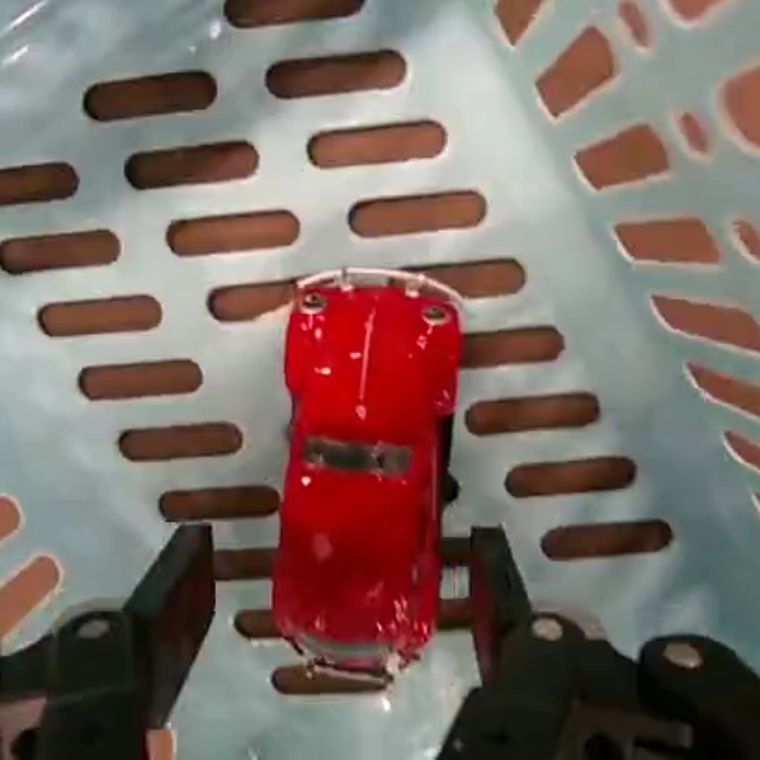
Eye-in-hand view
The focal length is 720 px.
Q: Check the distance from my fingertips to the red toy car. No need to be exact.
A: Roughly 2 cm.
